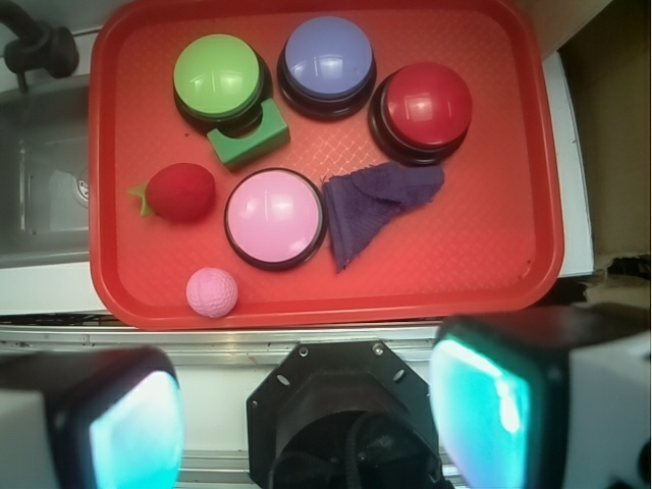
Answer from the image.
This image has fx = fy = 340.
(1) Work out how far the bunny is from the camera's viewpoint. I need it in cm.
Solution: Not visible.
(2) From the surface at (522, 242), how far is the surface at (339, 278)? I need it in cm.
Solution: 17.0 centimeters.
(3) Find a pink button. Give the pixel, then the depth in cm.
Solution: (274, 217), 26.3 centimeters
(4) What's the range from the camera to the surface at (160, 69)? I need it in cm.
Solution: 29.7 centimeters.
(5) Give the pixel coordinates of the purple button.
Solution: (328, 63)
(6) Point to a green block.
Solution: (250, 133)
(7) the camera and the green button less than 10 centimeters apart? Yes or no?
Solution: No.
